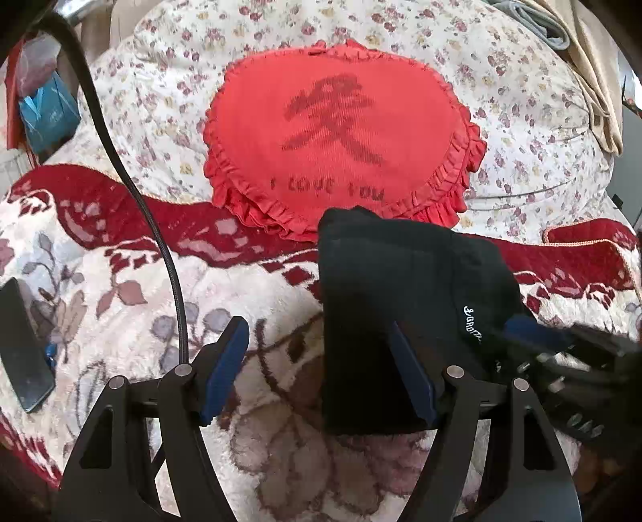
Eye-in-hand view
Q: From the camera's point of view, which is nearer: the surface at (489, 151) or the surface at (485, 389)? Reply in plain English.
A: It's the surface at (485, 389).
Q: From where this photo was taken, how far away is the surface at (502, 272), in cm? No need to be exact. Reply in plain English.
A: The camera is 19 centimeters from the surface at (502, 272).
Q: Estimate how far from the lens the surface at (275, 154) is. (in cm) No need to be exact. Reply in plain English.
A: Estimated at 26 centimeters.
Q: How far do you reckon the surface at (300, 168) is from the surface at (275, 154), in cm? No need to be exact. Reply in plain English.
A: Looks like 3 centimeters.
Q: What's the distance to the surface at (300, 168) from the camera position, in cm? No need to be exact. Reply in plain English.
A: Depth: 26 centimeters.
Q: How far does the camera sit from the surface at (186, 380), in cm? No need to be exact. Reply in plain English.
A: Roughly 7 centimeters.
